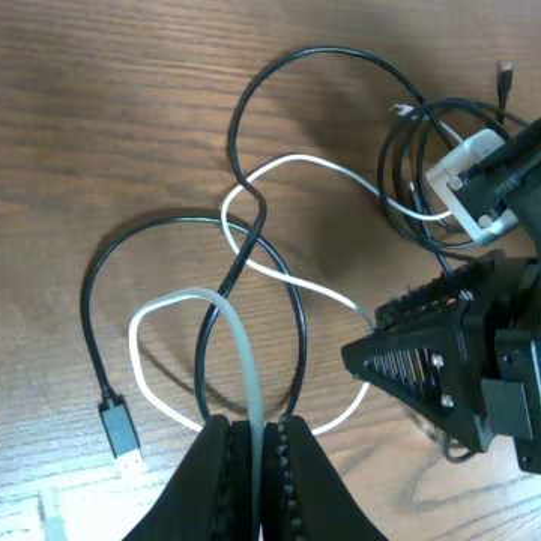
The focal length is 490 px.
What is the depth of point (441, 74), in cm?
41.8
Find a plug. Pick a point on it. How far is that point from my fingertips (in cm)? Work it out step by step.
Where the fingertips would meet: at (252, 444), depth ≈ 9.5 cm
Plug: at (114, 414), depth ≈ 26.7 cm
Ahead = object depth - fingertip depth = 26.7 - 9.5 = 17.2 cm
Right of the fingertips ≈ -7.8 cm
Down from the fingertips ≈ 4.5 cm
Distance = √(ahead² + right² + down²) = √(17.2² + (-7.8)² + 4.5²) = 19.4 cm
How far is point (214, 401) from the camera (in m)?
0.296
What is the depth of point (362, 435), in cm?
33.8
